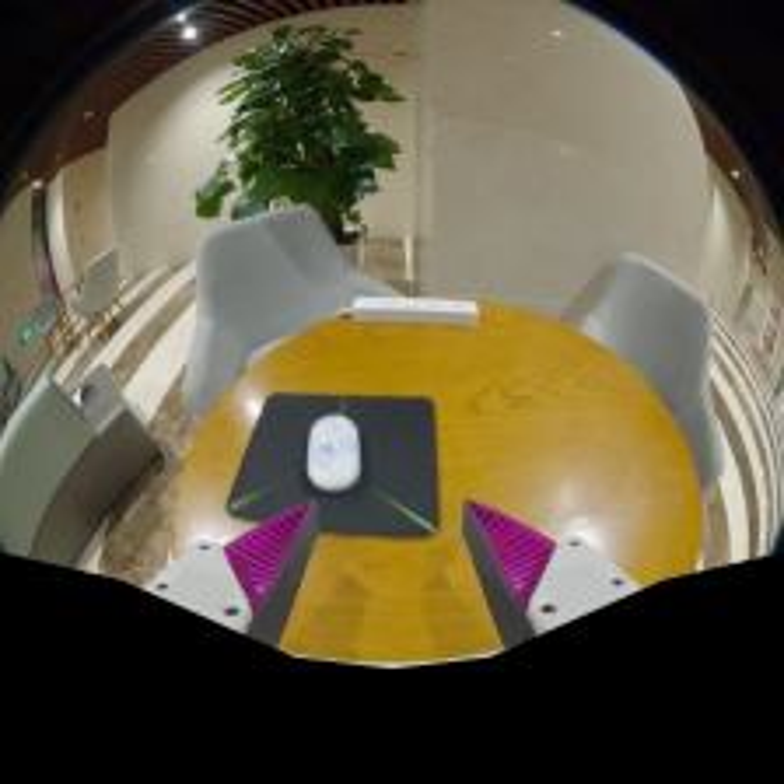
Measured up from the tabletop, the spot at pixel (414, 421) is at zero millimetres.
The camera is three hundred fourteen millimetres above the tabletop.
